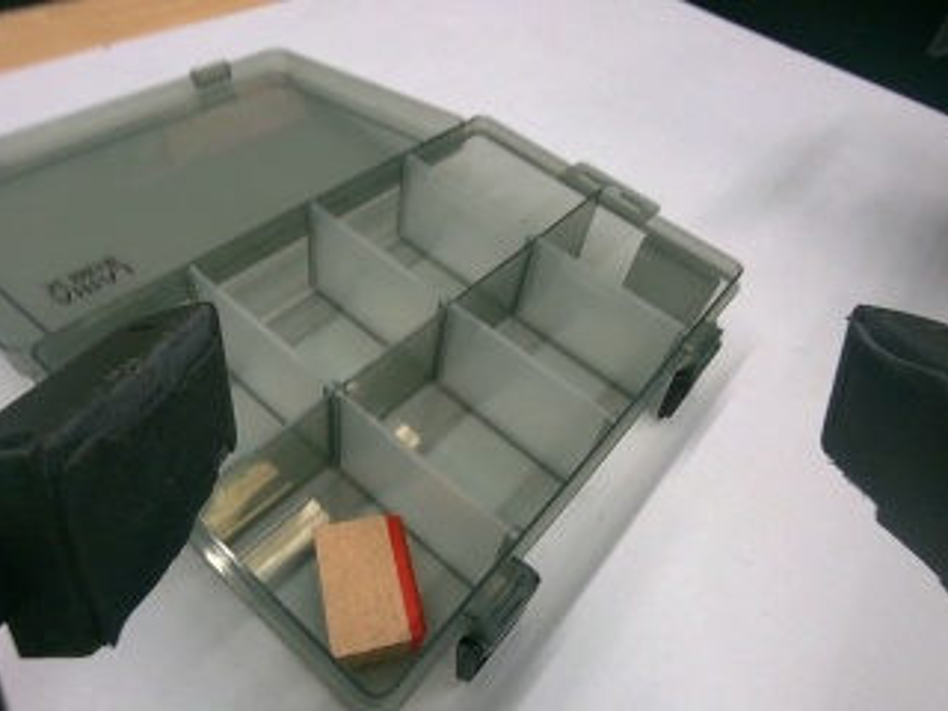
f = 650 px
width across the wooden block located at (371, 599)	2.3 cm
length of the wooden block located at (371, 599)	3.7 cm
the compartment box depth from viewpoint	21.3 cm
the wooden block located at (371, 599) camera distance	16.6 cm
